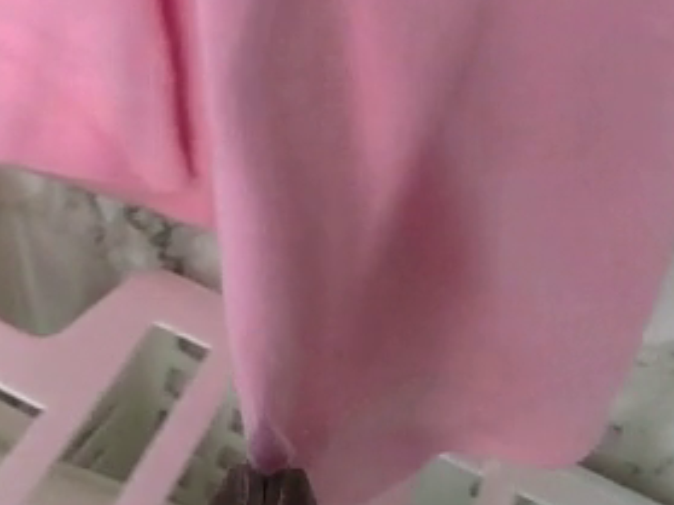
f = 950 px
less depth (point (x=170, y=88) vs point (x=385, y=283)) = point (x=385, y=283)
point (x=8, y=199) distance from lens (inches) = 9.8
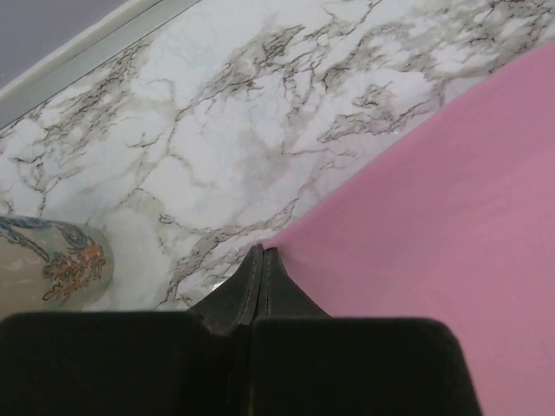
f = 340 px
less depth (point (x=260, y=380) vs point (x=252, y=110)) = point (x=260, y=380)
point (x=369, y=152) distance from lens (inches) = 10.9
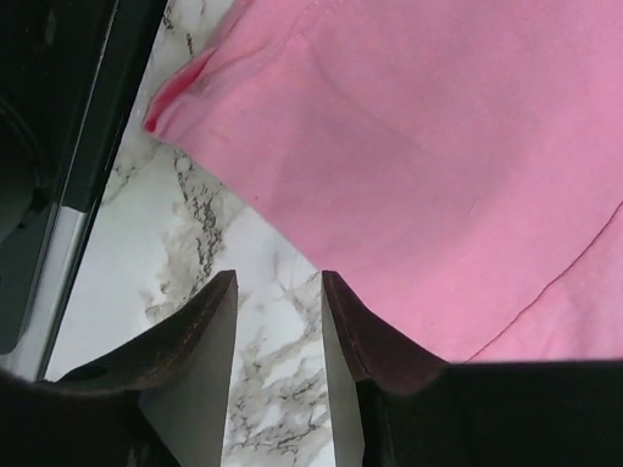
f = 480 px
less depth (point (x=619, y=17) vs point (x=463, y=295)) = point (x=619, y=17)
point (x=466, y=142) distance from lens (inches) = 6.8
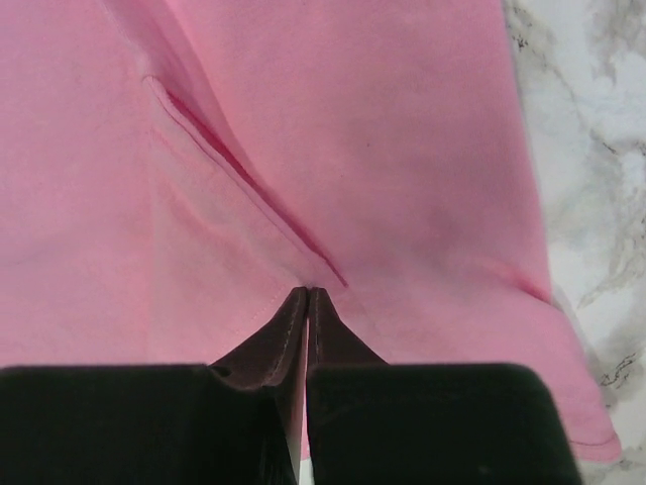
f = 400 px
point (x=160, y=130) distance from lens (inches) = 5.5
